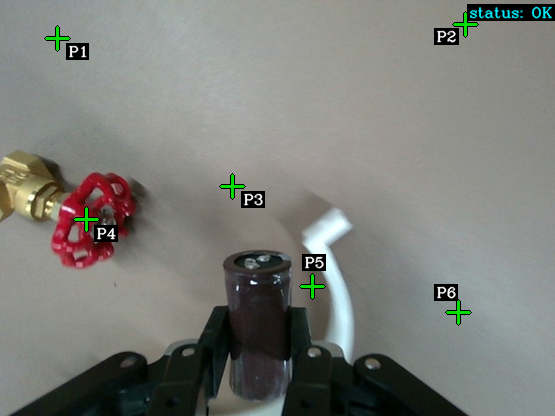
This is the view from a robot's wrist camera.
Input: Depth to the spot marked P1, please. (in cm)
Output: 18.3 centimetres from the camera.
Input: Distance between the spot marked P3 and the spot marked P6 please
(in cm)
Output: About 16.3 centimetres, straight-line.
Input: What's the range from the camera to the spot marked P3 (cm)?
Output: It's about 19.8 centimetres away.
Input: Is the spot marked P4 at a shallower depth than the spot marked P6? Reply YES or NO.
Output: YES
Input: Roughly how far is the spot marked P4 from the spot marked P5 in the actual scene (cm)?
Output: Around 13.0 centimetres.
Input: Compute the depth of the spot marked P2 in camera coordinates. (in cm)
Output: About 18.6 centimetres from the camera.
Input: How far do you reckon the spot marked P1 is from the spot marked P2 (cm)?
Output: 22.6 centimetres or so.
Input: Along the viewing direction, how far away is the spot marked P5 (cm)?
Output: About 20.9 centimetres from the camera.
